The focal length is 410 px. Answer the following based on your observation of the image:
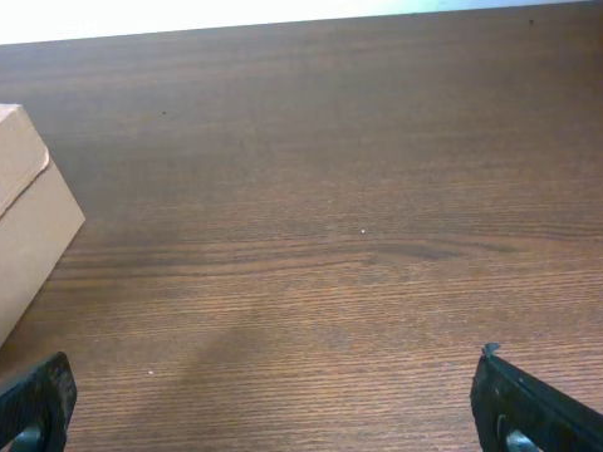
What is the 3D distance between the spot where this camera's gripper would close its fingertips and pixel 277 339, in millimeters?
147

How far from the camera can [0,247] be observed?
0.726 feet

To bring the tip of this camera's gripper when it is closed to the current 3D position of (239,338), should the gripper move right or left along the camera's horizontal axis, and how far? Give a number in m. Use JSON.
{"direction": "left", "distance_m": 0.030}

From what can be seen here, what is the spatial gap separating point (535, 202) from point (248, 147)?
0.770 ft

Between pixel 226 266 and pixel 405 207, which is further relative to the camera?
pixel 405 207

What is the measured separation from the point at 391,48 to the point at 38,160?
0.414 meters

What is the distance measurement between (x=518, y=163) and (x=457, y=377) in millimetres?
206

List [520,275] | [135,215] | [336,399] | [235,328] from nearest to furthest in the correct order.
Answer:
[336,399]
[235,328]
[520,275]
[135,215]

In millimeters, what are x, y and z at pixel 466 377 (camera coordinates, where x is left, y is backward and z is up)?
(-89, -226, -82)

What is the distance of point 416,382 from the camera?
0.733 feet

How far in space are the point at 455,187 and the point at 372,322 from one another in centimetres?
14.4

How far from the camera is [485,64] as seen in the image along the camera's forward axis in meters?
0.470

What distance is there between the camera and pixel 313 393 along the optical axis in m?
0.217

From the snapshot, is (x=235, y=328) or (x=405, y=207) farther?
(x=405, y=207)

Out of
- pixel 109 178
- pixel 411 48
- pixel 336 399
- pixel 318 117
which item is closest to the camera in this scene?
pixel 336 399

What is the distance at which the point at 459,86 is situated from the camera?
43.7cm

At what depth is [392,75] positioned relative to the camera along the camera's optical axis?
453 millimetres

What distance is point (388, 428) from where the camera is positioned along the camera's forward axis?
0.206m

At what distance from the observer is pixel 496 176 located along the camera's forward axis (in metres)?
0.339

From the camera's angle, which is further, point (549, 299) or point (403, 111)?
point (403, 111)

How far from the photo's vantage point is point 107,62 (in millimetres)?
482

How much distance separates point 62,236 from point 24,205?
0.045 m

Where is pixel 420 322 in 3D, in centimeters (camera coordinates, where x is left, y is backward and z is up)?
(-7.0, -24.8, -5.7)

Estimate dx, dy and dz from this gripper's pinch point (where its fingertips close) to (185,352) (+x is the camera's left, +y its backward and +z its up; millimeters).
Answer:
(61, -137, -39)

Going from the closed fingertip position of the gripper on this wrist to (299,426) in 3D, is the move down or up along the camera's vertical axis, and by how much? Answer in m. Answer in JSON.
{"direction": "down", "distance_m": 0.067}

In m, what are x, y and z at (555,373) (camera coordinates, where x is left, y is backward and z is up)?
(-0.137, -0.228, -0.080)

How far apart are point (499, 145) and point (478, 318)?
0.185 meters
